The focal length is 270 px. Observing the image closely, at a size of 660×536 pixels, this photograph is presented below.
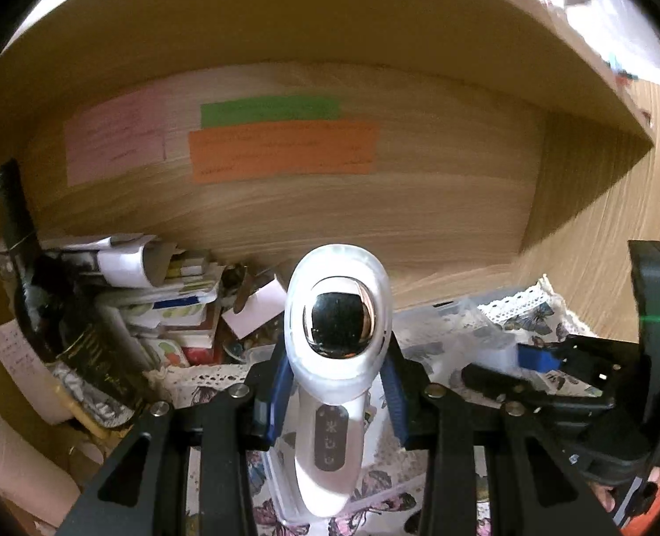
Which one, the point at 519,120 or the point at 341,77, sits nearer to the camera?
the point at 341,77

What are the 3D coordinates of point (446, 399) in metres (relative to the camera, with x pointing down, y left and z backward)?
(0.040, -0.035, -0.069)

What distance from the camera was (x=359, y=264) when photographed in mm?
101

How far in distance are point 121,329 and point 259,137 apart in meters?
0.227

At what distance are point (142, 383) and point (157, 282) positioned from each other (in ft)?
0.324

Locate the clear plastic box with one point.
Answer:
(430, 321)

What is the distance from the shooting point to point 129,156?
21.9cm

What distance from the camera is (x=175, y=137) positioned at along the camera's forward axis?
22.7 cm

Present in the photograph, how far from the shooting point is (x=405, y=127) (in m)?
0.280

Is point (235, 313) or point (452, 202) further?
point (452, 202)

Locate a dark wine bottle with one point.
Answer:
[51,321]

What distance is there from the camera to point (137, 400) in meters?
0.172

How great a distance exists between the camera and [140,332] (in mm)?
190

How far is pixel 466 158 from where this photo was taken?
31.5 cm

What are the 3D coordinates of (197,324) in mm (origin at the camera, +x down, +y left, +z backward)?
(47, 111, -205)

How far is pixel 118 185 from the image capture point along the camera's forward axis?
229mm

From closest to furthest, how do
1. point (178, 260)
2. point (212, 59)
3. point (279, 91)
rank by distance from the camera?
1. point (212, 59)
2. point (279, 91)
3. point (178, 260)

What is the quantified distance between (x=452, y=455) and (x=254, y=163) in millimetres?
290

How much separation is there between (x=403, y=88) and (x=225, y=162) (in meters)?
0.215
